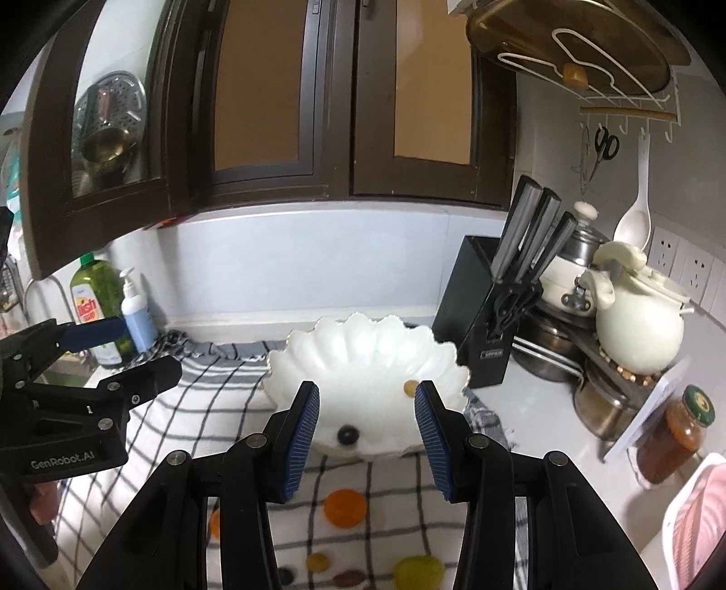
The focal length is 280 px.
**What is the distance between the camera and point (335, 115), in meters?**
Estimated at 0.421 meters.

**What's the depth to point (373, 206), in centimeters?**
47.9 centimeters or so.

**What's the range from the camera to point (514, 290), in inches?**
About 12.2 inches from the camera.

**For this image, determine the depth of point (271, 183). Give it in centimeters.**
That's 53.4 centimeters.

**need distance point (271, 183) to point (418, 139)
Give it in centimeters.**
Around 32.0 centimeters.

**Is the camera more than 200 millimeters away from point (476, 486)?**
No.

